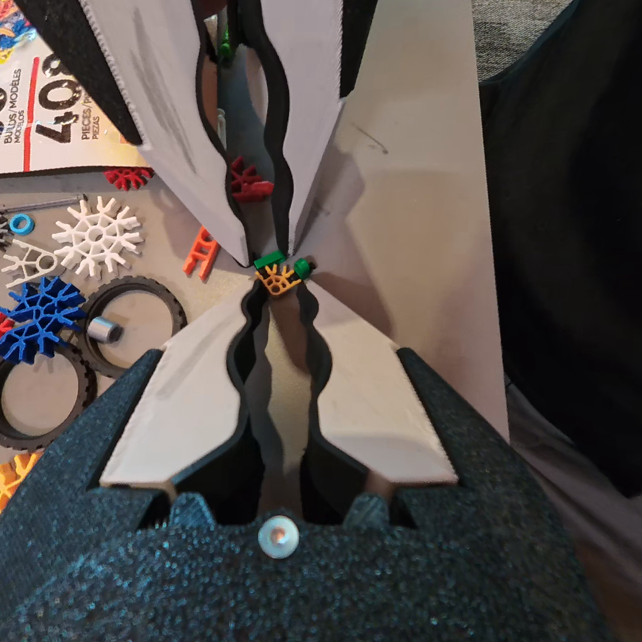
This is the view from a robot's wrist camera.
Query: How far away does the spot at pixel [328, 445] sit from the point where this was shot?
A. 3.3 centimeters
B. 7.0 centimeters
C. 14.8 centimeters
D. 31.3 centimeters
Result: B
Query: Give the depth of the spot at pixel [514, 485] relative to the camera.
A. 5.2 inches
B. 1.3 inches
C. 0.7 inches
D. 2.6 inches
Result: D
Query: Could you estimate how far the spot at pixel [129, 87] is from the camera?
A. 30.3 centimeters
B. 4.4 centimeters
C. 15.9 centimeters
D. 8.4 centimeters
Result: D
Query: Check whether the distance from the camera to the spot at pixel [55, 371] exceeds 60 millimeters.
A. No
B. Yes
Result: B
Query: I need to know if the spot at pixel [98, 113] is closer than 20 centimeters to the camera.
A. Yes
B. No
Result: A
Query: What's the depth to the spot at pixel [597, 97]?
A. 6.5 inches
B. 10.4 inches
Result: A
